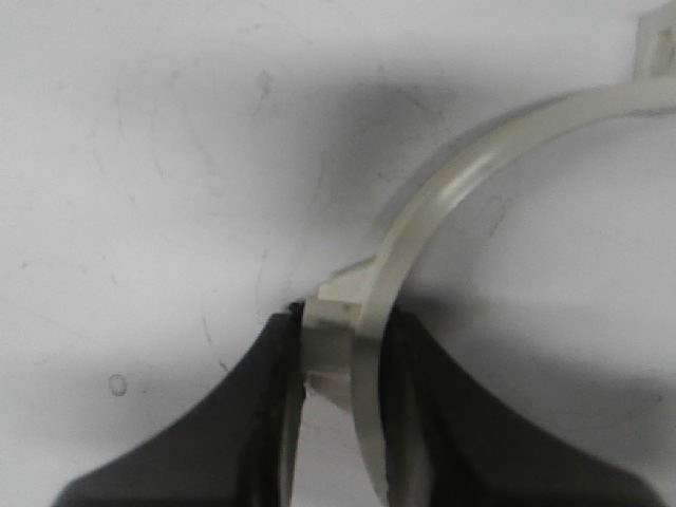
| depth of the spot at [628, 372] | 12.5 cm. |
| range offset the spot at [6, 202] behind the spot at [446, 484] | 6.7 cm. |
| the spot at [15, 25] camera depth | 13.0 cm. |
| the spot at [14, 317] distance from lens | 13.9 cm. |
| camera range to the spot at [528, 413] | 12.9 cm. |
